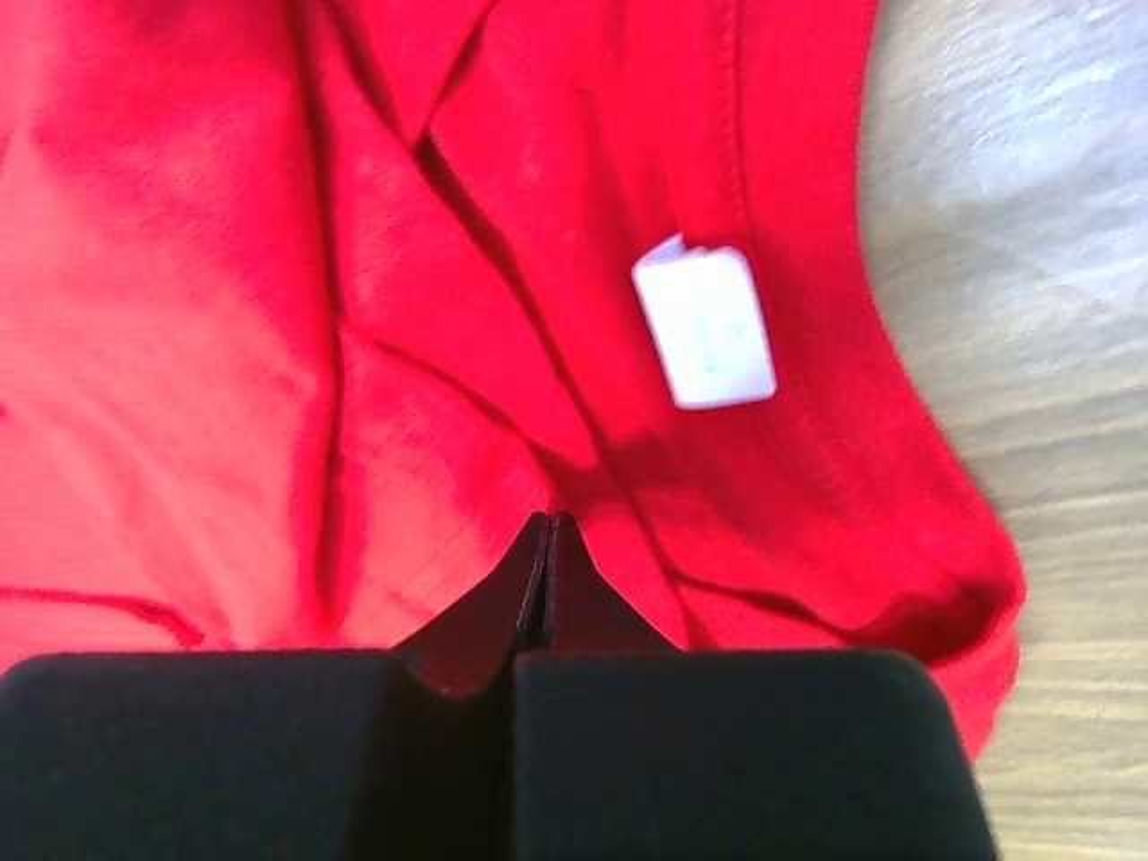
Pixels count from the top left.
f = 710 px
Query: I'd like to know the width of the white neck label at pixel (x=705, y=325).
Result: 1.8 centimetres
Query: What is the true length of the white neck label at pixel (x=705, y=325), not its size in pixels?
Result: 3.0 centimetres
